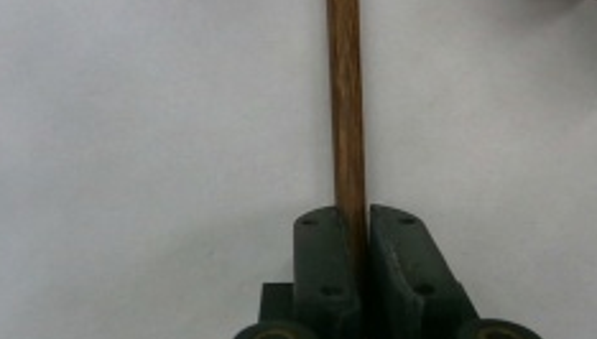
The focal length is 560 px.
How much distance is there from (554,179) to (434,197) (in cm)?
2.5

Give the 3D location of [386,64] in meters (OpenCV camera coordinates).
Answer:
(0.018, -0.021, 0.115)

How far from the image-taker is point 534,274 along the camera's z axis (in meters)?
0.109

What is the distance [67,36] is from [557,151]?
0.103 meters

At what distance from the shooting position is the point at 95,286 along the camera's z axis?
0.359 feet

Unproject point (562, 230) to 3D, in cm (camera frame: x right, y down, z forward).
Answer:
(5.4, 1.2, 11.0)

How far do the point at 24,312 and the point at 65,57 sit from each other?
0.052 metres

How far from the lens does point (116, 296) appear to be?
109mm

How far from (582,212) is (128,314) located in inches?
3.70

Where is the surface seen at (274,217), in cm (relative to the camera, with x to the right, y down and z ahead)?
(-0.5, 1.0, 11.1)

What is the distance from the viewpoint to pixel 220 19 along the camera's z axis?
11.6 cm

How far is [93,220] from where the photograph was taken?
0.111m

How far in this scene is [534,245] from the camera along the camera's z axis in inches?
4.33

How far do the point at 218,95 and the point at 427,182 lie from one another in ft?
0.150

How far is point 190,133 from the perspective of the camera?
11.3 centimetres

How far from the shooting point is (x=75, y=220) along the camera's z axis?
0.365 feet

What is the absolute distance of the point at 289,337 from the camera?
0.218ft

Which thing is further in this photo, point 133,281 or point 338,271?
point 133,281

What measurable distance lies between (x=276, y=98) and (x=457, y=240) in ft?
0.153

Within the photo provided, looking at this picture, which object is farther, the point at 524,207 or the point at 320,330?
the point at 524,207

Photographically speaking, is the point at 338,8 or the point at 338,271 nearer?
the point at 338,271
